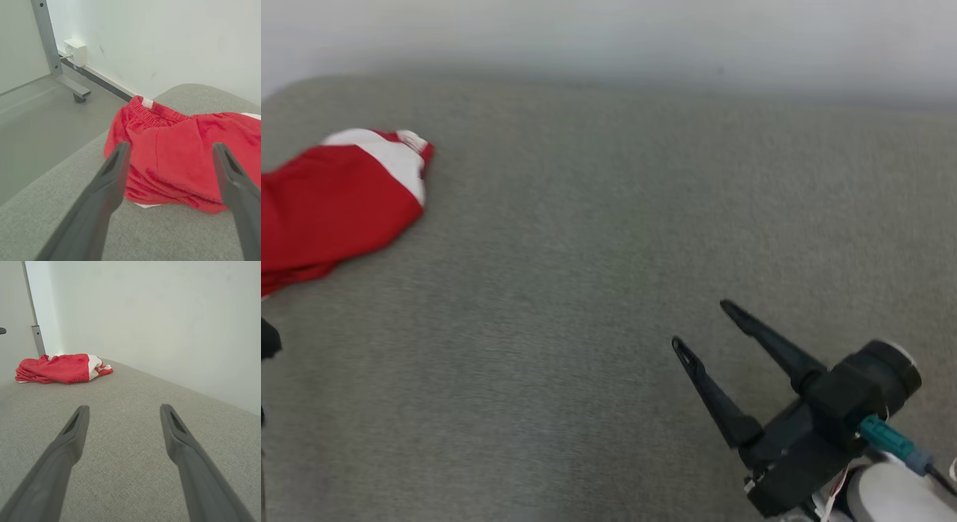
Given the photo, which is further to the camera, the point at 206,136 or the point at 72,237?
the point at 206,136

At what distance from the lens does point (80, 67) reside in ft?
3.183

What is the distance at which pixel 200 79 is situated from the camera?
1.935ft

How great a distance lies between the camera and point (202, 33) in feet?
1.708

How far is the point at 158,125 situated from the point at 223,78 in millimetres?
362

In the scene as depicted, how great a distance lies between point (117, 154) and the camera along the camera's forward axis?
0.099 metres

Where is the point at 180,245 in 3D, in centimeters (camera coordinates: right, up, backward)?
(4.7, -10.8, -18.9)

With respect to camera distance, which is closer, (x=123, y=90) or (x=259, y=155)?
(x=259, y=155)

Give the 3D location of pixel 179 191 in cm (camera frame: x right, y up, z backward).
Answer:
(4.8, -6.0, -19.9)

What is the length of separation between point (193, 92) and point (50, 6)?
2.775ft

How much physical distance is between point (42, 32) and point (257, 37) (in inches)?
27.64

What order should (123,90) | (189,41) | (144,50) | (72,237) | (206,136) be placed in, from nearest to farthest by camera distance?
(72,237) < (206,136) < (189,41) < (144,50) < (123,90)

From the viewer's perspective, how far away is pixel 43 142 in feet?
2.490

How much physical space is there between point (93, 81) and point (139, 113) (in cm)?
75.6

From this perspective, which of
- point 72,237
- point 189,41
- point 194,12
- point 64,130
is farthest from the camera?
point 64,130

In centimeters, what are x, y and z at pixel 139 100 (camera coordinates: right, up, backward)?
(1.3, 4.6, -31.3)

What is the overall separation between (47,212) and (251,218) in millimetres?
212

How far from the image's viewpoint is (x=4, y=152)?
2.378 ft

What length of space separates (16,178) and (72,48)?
548 millimetres

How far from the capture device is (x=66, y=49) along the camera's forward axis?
0.935 m

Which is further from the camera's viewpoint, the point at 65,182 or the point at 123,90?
the point at 123,90

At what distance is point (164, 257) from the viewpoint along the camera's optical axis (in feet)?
0.603

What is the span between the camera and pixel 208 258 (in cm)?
17.9
